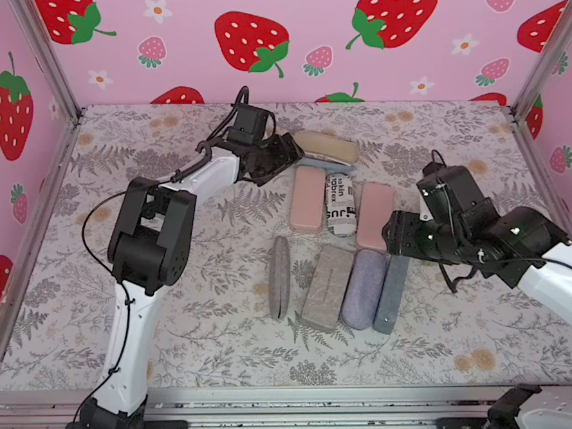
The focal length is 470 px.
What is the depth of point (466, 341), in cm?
86.1
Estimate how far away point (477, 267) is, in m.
0.547
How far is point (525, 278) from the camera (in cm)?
50.7
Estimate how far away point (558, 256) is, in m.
0.499
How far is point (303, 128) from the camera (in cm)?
120.6
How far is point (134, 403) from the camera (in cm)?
65.1
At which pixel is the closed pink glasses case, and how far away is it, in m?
(308, 190), 1.062 m
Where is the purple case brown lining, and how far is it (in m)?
(367, 280), 0.903 m
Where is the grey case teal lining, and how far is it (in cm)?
(323, 298), 87.8 cm
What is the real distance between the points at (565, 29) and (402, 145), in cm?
43.7
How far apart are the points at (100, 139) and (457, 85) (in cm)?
92.7
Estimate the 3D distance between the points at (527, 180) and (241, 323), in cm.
74.2
